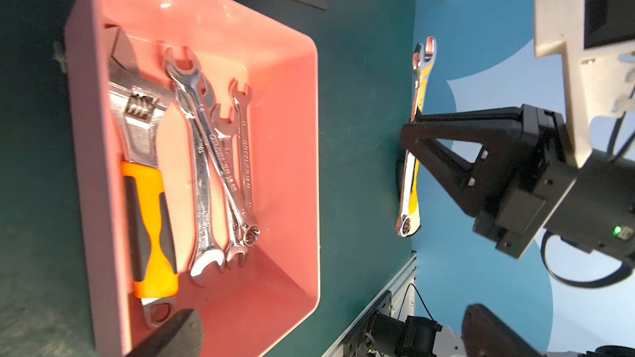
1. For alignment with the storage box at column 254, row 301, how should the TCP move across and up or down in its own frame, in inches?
Left 2.9 inches, then down 5.7 inches.
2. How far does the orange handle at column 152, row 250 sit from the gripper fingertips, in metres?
0.166 metres.
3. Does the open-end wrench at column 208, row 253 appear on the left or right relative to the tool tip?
Left.
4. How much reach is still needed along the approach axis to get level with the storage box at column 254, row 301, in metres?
0.100 metres.
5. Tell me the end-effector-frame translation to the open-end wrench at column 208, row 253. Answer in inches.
Left 4.5 inches, then down 4.0 inches, then forward 4.5 inches.
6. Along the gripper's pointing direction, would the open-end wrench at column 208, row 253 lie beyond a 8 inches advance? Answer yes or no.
No.
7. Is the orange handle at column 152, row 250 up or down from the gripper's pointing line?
Down.
